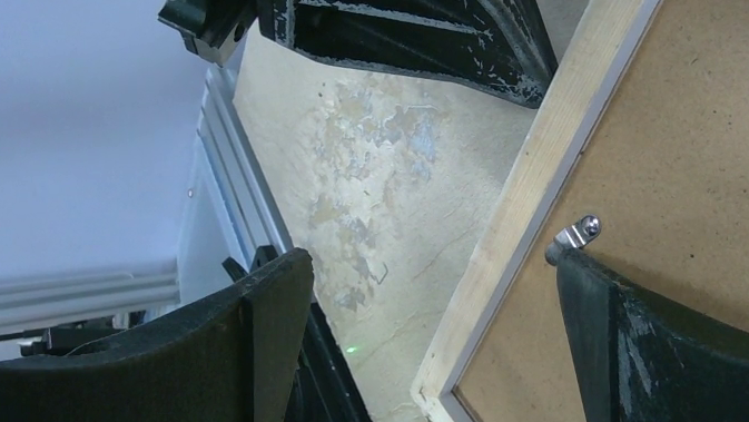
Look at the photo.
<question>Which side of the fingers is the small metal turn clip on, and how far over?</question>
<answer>Should be 4.4 cm right.</answer>
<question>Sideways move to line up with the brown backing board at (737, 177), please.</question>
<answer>7.3 cm right to line up with the brown backing board at (737, 177).</answer>
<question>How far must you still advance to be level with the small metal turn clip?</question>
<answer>I'd say 0.6 cm.</answer>
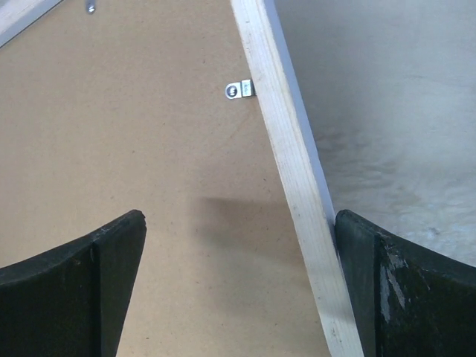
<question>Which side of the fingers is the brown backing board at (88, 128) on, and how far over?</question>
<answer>Should be 10.1 cm left.</answer>
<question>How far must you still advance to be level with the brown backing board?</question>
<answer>I'd say 8.1 cm.</answer>
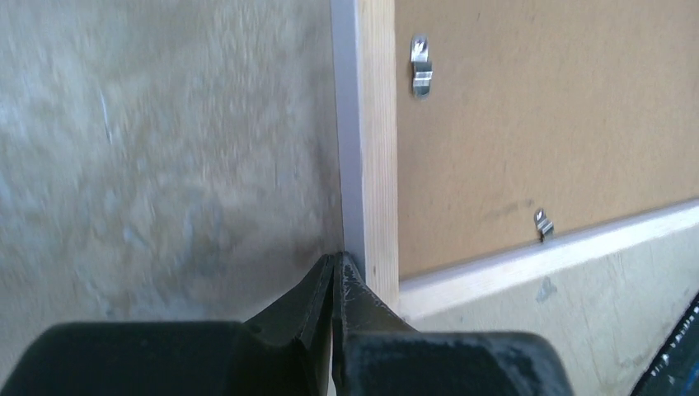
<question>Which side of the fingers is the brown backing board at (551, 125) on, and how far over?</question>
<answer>Should be 11.2 cm right.</answer>
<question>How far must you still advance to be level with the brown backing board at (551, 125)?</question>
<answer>I'd say 7.3 cm.</answer>
